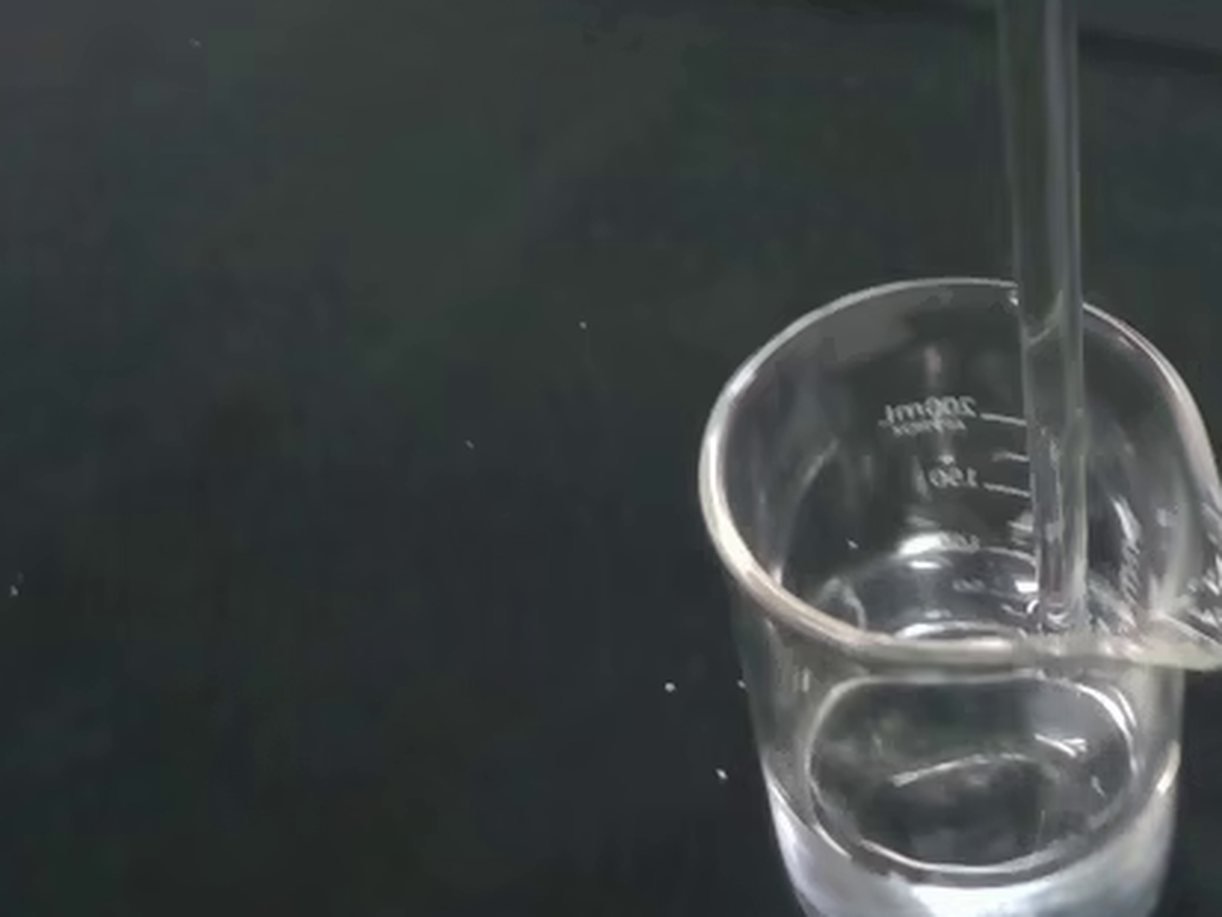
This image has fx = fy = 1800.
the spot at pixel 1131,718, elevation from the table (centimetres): 5.1
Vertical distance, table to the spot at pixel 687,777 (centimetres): 0.0
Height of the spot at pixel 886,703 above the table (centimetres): 6.2
